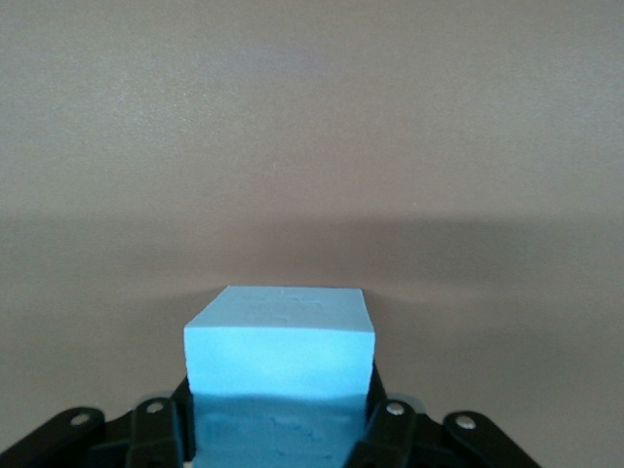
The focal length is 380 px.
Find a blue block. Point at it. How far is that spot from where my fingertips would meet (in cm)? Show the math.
Where the fingertips would meet: at (289, 372), depth ≈ 16.4 cm
Blue block: at (280, 356), depth ≈ 12.3 cm
Forward = object depth - fingertip depth = 12.3 - 16.4 = -4.1 cm
Right of the fingertips ≈ 0.0 cm
Down from the fingertips ≈ -2.0 cm
Distance = sqrt(forward^2 + right^2 + down^2) = sqrt((-4.1)^2 + 0.0^2 + (-2.0)^2) = 4.6 cm
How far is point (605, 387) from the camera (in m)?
0.184
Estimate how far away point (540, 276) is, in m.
0.175
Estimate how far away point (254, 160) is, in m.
0.166
